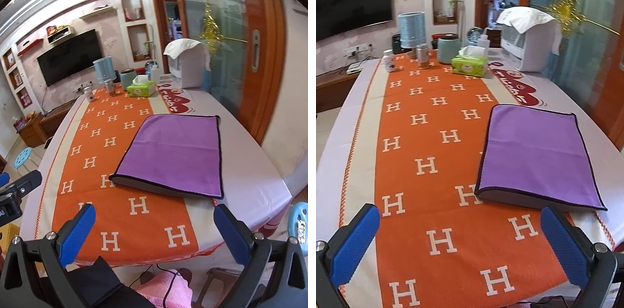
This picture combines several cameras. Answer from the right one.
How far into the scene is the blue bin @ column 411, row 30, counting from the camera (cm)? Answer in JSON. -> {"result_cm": 76.0}
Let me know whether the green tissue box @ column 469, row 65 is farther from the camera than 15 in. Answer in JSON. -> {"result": true}
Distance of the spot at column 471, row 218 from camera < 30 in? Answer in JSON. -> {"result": true}
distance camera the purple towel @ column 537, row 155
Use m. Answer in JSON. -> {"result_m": 0.443}
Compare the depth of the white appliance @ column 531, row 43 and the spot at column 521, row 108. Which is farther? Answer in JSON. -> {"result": "white appliance @ column 531, row 43"}
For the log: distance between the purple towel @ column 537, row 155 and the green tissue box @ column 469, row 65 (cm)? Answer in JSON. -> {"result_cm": 46.4}
